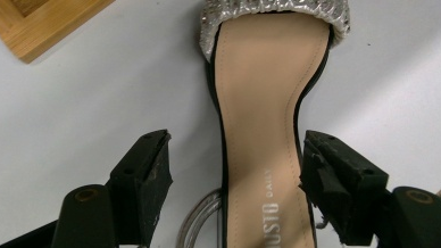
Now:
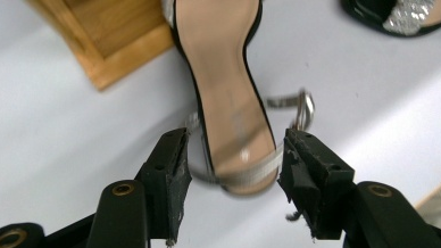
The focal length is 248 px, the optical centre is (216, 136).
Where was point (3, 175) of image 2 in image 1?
out of view
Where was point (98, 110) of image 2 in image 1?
[26, 87]
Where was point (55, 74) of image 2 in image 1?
out of view
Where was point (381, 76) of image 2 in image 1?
[399, 18]
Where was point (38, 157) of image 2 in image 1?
out of view
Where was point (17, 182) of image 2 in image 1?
out of view
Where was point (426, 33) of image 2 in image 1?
out of view
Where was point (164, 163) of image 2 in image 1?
on the gripper
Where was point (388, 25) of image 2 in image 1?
out of view
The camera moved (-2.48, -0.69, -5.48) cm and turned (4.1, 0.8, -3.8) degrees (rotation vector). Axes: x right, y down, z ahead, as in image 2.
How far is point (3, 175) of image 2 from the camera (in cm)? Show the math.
Match in image 1: out of view, so can't triangulate
Estimated depth ~ 21.5 cm
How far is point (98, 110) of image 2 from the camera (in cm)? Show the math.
Match in image 1: (26, 87)
Lens distortion: small
Without the rotation = (26, 87) rotated by (-4.1, -0.8, 3.8) degrees = (26, 92)
Disparity in x = 26 - 98 = -72 px
Pixels from centre = 26 - 216 = -190 px
Depth = (focal length * move right - pixels from centre * move ahead) / disparity = (248 * (-2.48) - (-190) * (-5.48)) / (-72) = (-615.04 - 1041.2) / (-72) = -1656.24 / (-72) = 23.0 cm
